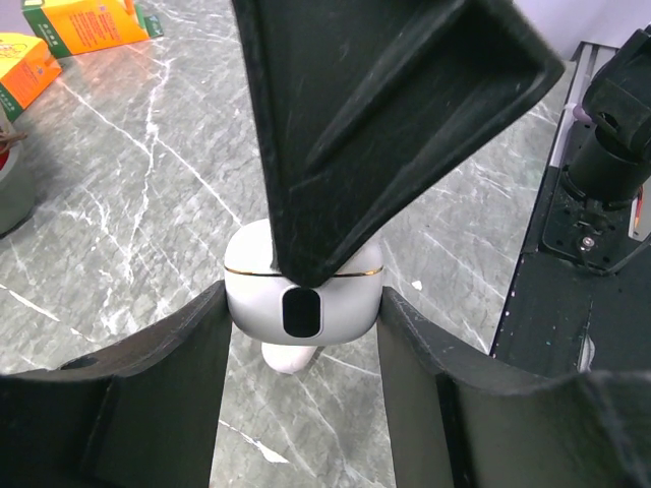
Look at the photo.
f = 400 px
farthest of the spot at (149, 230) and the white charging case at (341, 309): The spot at (149, 230)
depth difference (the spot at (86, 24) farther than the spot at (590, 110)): 22.1 centimetres
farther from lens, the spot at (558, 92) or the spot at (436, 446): The spot at (558, 92)
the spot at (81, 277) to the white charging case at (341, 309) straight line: 32.4 centimetres
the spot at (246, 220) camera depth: 39.4 centimetres
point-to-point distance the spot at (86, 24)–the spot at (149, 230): 36.8 centimetres
